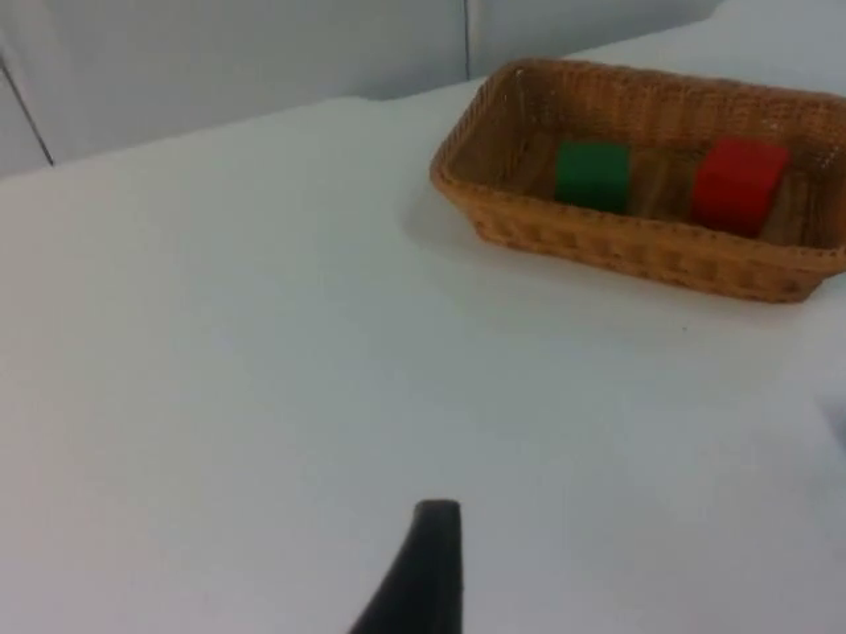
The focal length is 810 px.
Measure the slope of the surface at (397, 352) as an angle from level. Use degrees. 0 degrees
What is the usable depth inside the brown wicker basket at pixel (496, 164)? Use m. 0.054 m
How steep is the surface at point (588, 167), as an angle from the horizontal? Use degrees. 0 degrees
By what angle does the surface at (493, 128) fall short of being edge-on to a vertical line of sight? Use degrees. 19 degrees
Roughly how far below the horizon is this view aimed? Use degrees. 46 degrees
